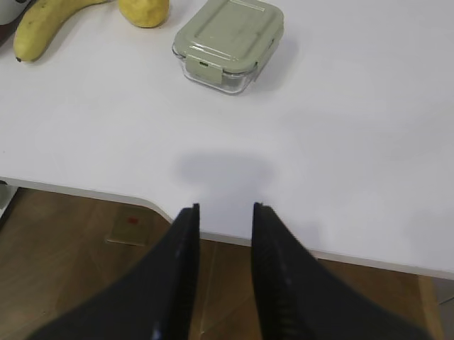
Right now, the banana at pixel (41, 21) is 446 millimeters from the gripper tips.
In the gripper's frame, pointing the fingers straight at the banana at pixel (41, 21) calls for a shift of 225 millimeters to the left and 46 millimeters up.
